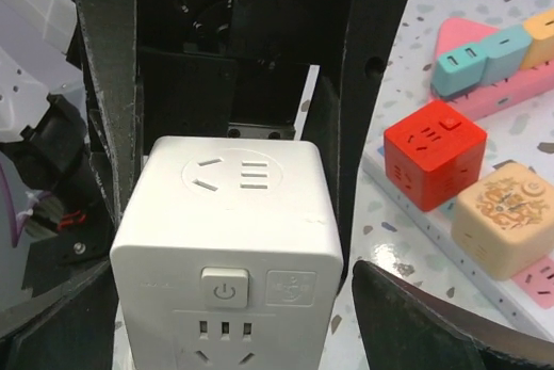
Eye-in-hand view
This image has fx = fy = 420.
In the camera view, is neither 'the gripper is right of the red cube at (432, 149)' nor 'the red cube at (432, 149) is left of the gripper' false? Answer: No
If a hand at the photo's centre reaches for the red cube at (432, 149), does it go right or left? Answer: Right
